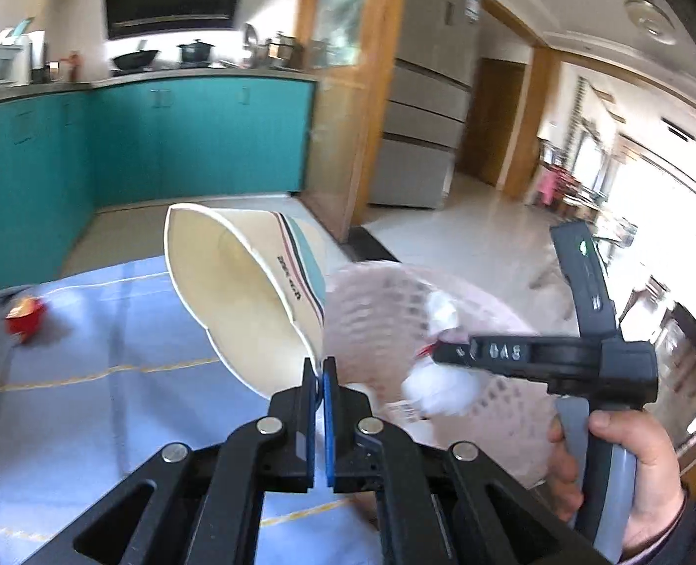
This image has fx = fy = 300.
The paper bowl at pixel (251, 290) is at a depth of 15 cm.
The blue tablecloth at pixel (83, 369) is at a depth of 20 cm.
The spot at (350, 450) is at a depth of 7 cm.
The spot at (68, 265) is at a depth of 89 cm.
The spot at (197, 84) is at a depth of 120 cm.
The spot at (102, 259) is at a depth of 99 cm.
